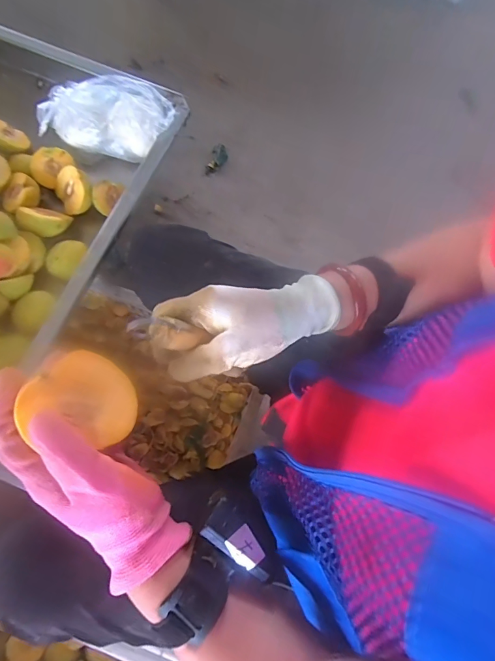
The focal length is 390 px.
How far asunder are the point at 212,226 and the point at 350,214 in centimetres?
38.3

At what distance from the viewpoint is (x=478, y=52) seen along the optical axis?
1.417 meters

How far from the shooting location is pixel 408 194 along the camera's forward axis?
5.852 ft

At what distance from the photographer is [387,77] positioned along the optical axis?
4.903 feet

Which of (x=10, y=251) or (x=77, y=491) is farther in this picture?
(x=10, y=251)

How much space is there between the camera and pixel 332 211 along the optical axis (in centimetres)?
106.0

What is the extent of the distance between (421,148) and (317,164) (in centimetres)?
91.4

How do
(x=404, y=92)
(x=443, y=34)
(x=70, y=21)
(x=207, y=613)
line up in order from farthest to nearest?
(x=404, y=92), (x=443, y=34), (x=70, y=21), (x=207, y=613)

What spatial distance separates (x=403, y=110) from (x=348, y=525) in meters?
1.788

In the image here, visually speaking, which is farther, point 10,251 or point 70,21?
point 70,21

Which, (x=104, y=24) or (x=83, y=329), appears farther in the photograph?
(x=104, y=24)

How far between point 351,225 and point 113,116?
71.1cm

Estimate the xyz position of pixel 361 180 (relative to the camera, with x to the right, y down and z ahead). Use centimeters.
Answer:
(32.6, -43.1, 109.3)

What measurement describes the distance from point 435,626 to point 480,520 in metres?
0.052

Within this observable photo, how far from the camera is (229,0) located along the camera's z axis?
1.325 m

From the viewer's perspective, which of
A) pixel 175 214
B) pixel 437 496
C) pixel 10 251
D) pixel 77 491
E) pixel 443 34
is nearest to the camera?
pixel 437 496

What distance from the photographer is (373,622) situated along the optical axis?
209 millimetres

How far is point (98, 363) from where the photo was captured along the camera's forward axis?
284mm

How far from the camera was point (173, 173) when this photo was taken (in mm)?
1038

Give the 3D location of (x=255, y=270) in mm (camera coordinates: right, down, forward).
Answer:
(10, -76, 484)

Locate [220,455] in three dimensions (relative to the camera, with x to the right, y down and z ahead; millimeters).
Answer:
(-50, 230, 721)

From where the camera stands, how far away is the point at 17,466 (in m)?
0.250

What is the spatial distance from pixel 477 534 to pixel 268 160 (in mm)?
1035
